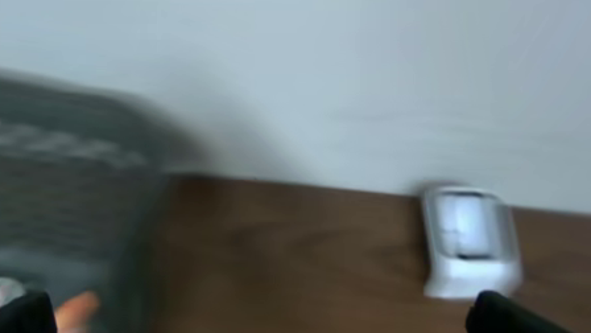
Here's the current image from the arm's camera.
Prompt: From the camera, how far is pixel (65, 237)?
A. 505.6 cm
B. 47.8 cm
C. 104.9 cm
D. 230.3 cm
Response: B.

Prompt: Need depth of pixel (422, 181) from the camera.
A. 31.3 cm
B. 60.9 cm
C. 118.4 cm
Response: B.

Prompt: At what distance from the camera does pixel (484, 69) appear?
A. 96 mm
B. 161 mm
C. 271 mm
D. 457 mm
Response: D.

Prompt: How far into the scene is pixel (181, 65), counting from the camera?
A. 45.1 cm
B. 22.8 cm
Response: A.

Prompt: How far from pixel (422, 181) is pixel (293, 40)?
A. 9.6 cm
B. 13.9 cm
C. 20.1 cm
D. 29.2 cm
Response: D.

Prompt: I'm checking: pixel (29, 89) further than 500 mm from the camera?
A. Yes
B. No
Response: B.

